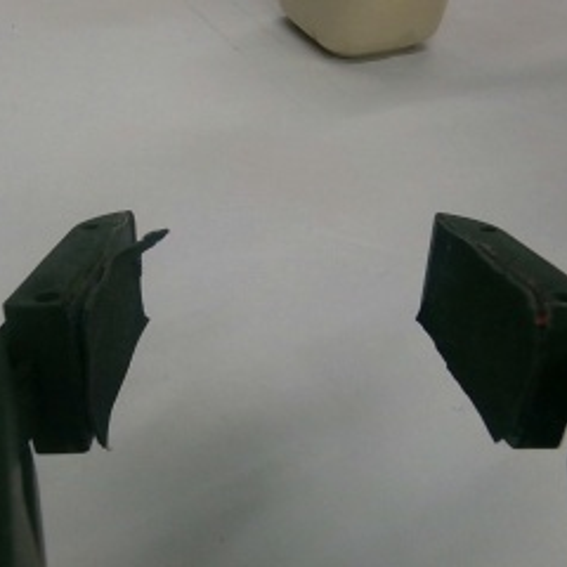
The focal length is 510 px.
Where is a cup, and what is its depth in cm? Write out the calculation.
Position in the image: (365, 27)
Opposite edges: (298, 29), (435, 29)
Size in the image = 435 − 298 = 137 px
Physical size ≈ 7.9 cm
Depth = focal length × physical size / size in the image = 510 × 7.9 / 137 = 29.4 cm
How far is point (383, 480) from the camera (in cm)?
13.2
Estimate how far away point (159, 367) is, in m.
0.150
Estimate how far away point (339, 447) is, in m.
0.137
